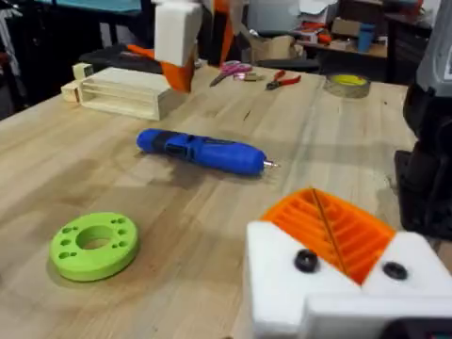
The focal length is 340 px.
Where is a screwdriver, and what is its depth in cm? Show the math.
Pixel: (232, 156)
Endpoints: (138, 136), (275, 166)
Size in the image = sqrt((275 - 138)^2 + (166 - 136)^2) = 140 px
Actual size: about 21.9 cm
Distance from the camera = focal length * actual size / size in the image = 340 * 21.9 / 140 = 53.2 cm
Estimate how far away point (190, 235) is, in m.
0.40
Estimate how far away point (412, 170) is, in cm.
46.6
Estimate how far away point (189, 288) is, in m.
0.34
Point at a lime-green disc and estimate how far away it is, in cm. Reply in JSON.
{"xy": [94, 246], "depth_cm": 37.7}
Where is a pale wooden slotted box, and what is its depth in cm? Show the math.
Pixel: (134, 93)
Endpoints: (79, 85), (182, 101)
Size in the image = sqrt((182 - 79)^2 + (101 - 85)^2) = 104 px
Actual size: about 21.0 cm
Distance from the camera = focal length * actual size / size in the image = 340 * 21.0 / 104 = 68.7 cm
